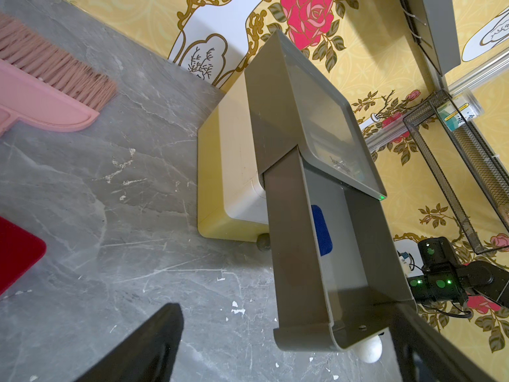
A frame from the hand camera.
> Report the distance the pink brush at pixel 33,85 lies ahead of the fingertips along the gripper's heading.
213 millimeters
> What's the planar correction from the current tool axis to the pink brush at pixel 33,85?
285 millimeters left, then 76 millimeters up
